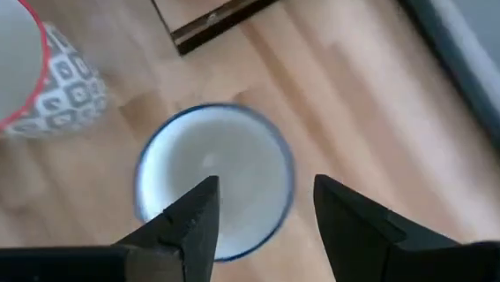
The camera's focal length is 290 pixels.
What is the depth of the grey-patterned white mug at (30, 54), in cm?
16.8
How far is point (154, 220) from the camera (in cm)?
6.9
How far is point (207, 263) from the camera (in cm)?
8.1
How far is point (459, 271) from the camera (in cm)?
4.4
